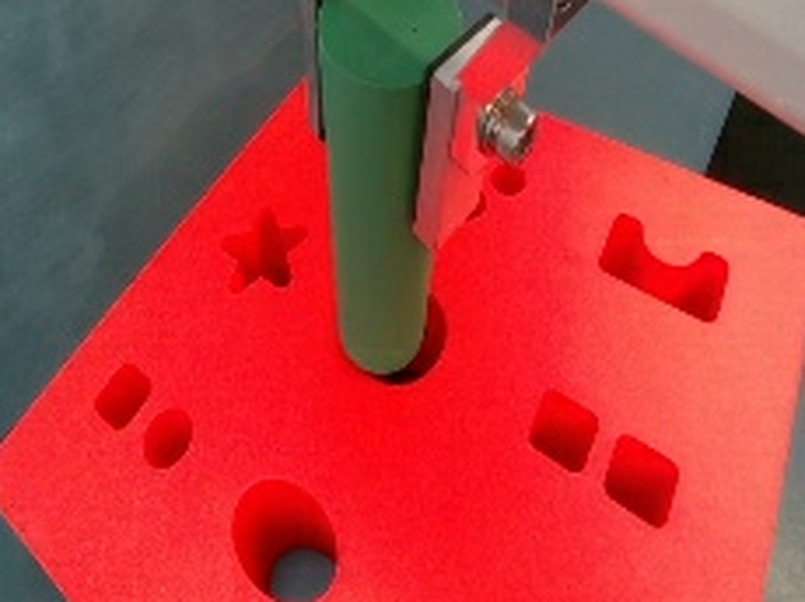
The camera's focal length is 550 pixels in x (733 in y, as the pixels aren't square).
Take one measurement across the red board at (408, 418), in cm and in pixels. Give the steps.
Actual size ≈ 25.1 cm
Edge pixels: (55, 384), (787, 455)
Size in the image = √((787 - 55)² + (455 - 384)²) = 735 px
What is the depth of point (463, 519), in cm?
16.8
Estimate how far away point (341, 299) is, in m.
0.174
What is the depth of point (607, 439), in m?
0.175
